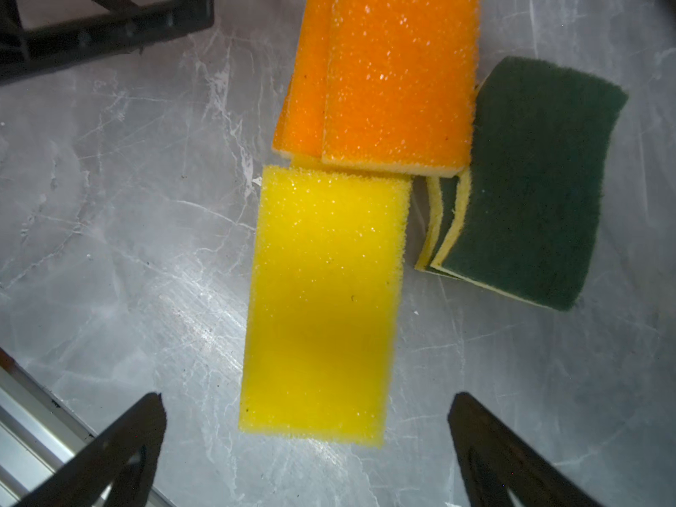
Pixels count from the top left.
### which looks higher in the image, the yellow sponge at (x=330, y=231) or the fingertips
In the image, the yellow sponge at (x=330, y=231) appears higher than the fingertips.

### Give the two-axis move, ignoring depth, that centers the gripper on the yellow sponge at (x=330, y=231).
0.01 meters right and 0.03 meters up to line up with the yellow sponge at (x=330, y=231).

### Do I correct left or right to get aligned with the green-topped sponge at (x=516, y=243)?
Right, as far as I can tell.

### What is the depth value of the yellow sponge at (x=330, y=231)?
The depth is 0.13 meters.

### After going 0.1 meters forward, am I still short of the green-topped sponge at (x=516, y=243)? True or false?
False.

